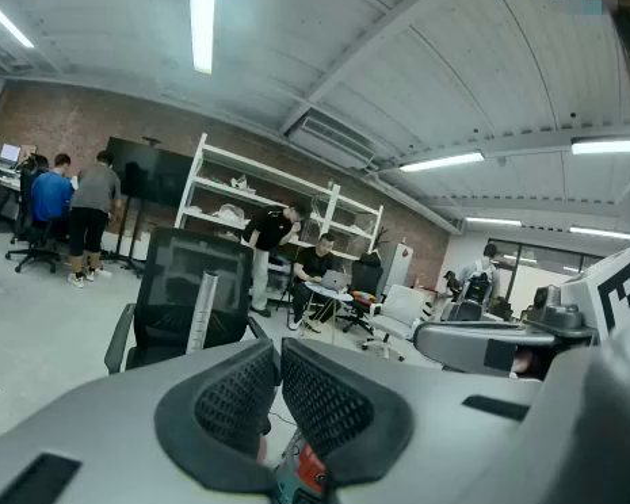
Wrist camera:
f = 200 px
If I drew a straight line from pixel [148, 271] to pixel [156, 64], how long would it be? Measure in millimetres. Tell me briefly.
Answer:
The distance separating pixel [148, 271] and pixel [156, 64] is roughly 2987 mm.
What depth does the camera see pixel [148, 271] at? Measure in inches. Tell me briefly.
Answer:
The range from the camera to pixel [148, 271] is 26.3 in.
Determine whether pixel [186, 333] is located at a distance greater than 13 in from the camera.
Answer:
yes
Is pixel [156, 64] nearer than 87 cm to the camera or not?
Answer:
no
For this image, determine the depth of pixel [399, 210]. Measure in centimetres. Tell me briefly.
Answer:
The range from the camera to pixel [399, 210] is 486.8 cm.
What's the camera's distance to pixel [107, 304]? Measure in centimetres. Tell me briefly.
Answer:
The distance from the camera to pixel [107, 304] is 133.8 cm.
